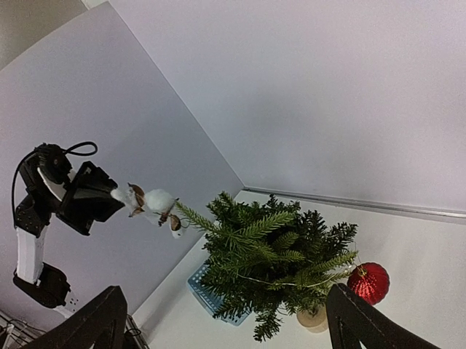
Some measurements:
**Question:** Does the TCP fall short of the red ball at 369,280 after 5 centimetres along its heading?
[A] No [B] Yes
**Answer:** [B] Yes

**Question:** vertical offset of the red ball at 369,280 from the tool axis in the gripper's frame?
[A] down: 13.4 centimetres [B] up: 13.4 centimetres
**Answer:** [A] down: 13.4 centimetres

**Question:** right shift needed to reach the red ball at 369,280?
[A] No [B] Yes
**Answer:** [B] Yes

